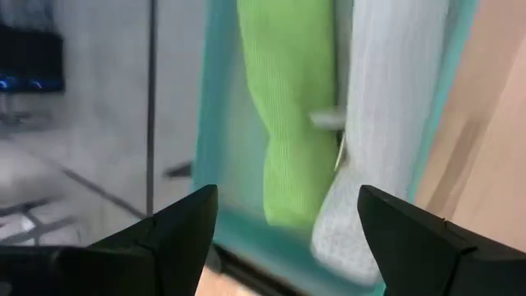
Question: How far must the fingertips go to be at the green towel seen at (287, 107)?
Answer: Around 12.2 cm.

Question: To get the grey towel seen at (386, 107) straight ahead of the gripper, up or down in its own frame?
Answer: Up.

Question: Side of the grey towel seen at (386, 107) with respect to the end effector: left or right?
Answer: Right.

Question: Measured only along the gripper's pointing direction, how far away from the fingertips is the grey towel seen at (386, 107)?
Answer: Around 6.4 cm.

